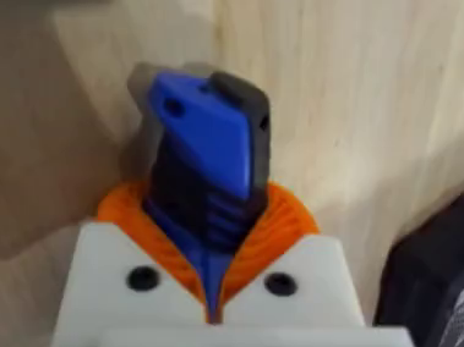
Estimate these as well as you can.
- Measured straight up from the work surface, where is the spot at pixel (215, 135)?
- About 2.2 inches.
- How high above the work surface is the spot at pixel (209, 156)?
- About 2.2 inches.
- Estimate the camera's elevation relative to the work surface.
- About 5.5 inches.
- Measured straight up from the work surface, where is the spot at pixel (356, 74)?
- About 0.0 inches.
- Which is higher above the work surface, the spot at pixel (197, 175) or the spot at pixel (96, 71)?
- The spot at pixel (197, 175).
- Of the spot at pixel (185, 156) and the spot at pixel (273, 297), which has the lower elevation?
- The spot at pixel (185, 156).
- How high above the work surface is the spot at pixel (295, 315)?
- About 4.1 inches.
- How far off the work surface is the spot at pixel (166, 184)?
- About 1.7 inches.
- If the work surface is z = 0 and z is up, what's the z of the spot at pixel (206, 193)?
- About 2.3 inches.
